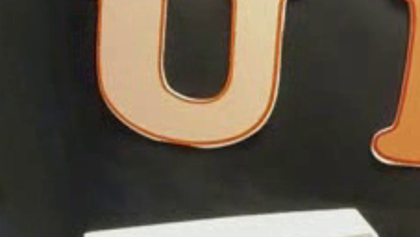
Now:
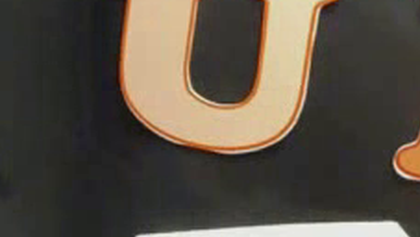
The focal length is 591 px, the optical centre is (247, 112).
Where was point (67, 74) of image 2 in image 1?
[48, 79]
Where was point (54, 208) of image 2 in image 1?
[45, 210]
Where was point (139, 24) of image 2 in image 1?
[112, 25]
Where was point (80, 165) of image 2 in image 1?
[69, 167]
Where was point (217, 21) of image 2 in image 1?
[187, 17]
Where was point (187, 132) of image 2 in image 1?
[166, 128]
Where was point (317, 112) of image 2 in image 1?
[292, 101]
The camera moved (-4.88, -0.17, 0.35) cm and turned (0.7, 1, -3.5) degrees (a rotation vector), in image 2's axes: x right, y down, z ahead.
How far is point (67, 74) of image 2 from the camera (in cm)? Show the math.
Match in image 1: (48, 79)
Lens distortion: too large to triangulate
Estimated depth ≈ 92.3 cm
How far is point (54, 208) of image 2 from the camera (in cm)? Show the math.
Match in image 1: (45, 210)
Lens distortion: too large to triangulate
Estimated depth ≈ 95.6 cm
